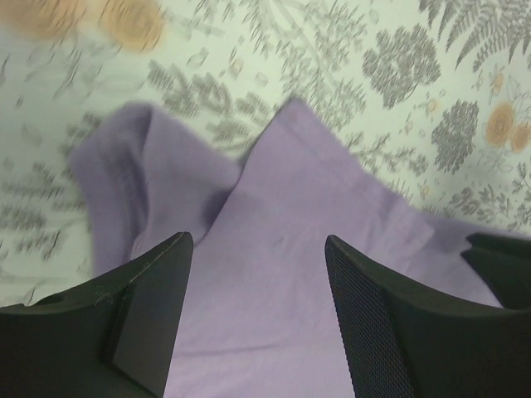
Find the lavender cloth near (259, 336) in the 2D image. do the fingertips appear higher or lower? Higher.
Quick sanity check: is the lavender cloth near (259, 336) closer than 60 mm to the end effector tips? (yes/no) No.
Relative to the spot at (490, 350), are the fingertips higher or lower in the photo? Higher.
